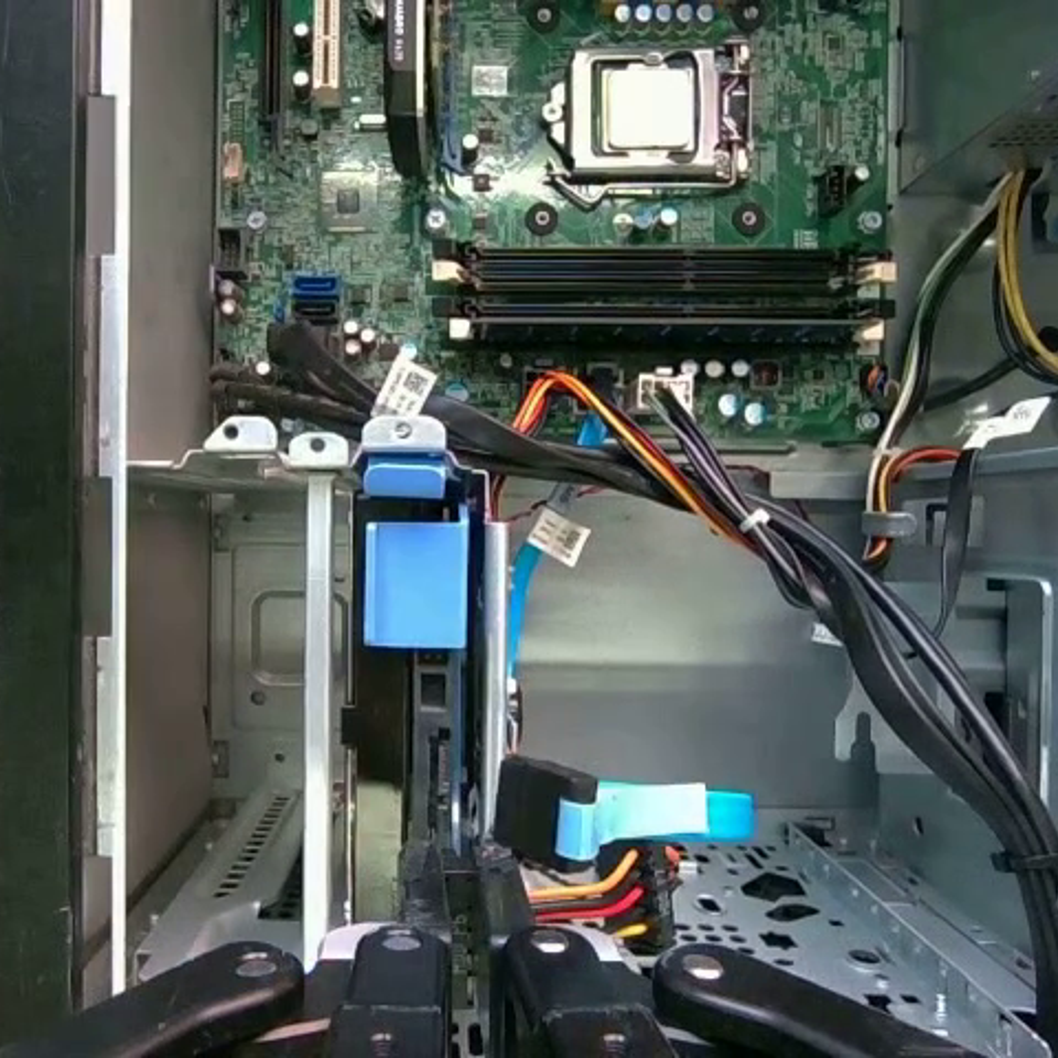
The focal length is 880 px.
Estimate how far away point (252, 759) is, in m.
0.34
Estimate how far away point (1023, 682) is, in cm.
30.1
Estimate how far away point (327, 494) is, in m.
0.18
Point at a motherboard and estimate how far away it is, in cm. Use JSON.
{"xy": [629, 197], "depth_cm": 31.6}
